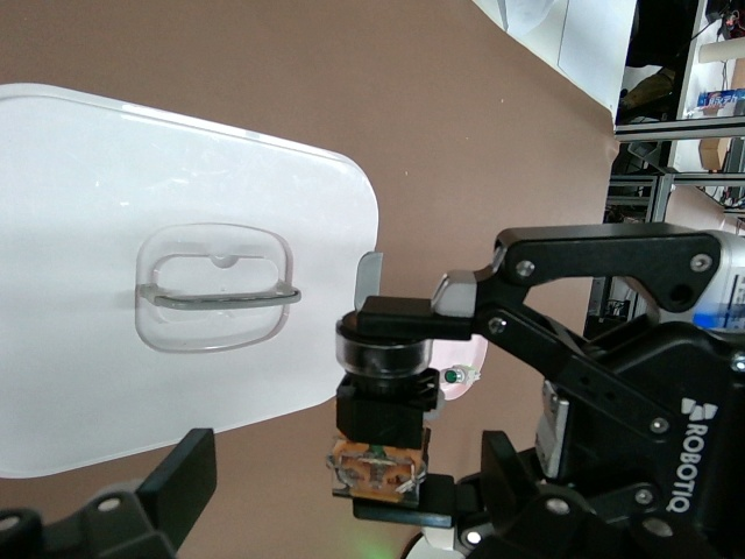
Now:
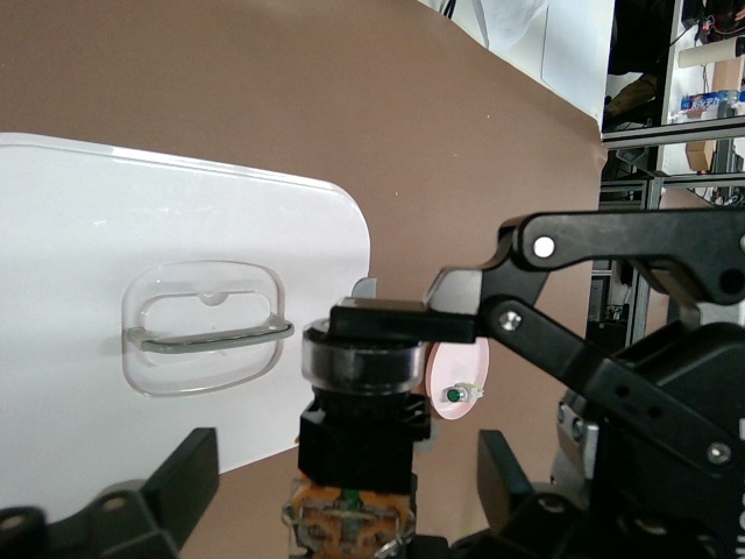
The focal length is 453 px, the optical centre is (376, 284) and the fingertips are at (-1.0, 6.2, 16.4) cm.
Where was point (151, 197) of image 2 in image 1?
[168, 157]
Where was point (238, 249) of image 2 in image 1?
[250, 215]
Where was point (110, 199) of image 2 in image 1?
[127, 156]
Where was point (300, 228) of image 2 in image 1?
[312, 198]
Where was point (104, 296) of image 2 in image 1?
[118, 252]
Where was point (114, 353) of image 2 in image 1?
[127, 307]
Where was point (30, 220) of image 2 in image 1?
[51, 171]
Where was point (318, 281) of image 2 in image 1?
[326, 251]
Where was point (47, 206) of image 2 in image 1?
[67, 158]
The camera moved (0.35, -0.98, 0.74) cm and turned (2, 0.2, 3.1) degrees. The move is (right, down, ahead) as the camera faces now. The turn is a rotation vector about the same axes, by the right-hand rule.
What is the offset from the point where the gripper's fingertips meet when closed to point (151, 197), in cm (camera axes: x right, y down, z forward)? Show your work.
Match in image 1: (168, 157)
Lens distortion: small, but the shift is too small to rely on once the turn is undone
Depth by eye: about 29.0 cm
Right of the camera = (x - centre x) * depth / focal length = (151 - 376) * 29.0 / 453 = -14.4 cm
Down from the camera = (y - centre y) * depth / focal length = (197 - 284) * 29.0 / 453 = -5.6 cm
Offset = (right, down, depth) - fingertips = (-14.4, -5.6, 29.0) - (-1.0, 6.2, 16.4) = (-13.4, -11.8, 12.6) cm
If I closed now, would that point be between the fingertips? no
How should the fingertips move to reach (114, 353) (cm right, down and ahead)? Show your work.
Match in image 1: (127, 307)
Lens distortion: small
Corrected for the turn = (127, 307) rotated by (-2, -0.2, -3.1) degrees = (126, 336)
Parallax in y = 336 - 353 = -17 px
Pixels from centre = 336 - 284 = 52 px
Depth = (focal length * move down - pixels from centre * move ahead) / parallax = (453 * (-0.98) - 52 * 0.74) / (-17) = (-443.94 - 38.48) / (-17) = -482.42 / (-17) = 28.4 cm
Right of the camera: about -16.6 cm
Down from the camera: about 4.4 cm
Offset = (right, down, depth) - fingertips = (-16.6, 4.4, 28.4) - (-1.0, 6.2, 16.4) = (-15.6, -1.8, 12.0) cm
If I closed now, would that point be between the fingertips? no
